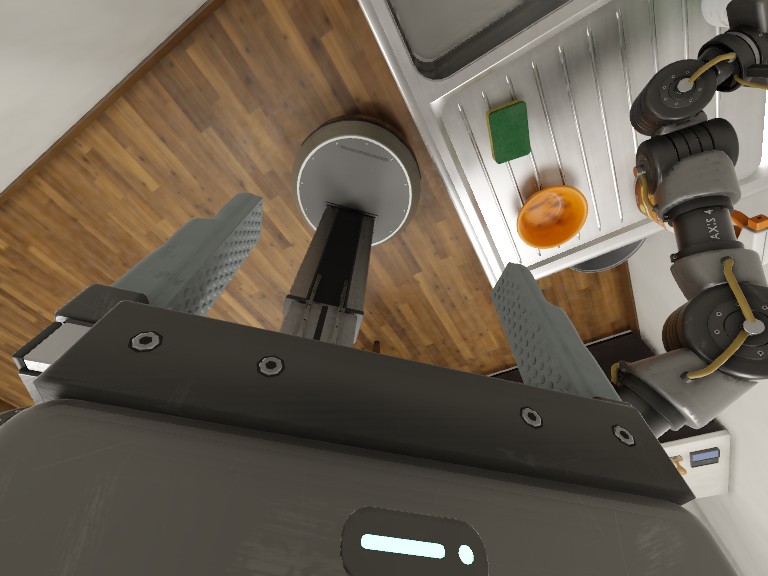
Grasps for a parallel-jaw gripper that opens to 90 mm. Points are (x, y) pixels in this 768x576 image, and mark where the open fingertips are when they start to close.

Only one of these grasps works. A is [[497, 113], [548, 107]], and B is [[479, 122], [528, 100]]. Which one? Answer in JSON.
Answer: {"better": "B", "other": "finger_hits_object"}

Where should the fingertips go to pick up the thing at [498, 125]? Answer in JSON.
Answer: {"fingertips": [[483, 139], [529, 122]]}

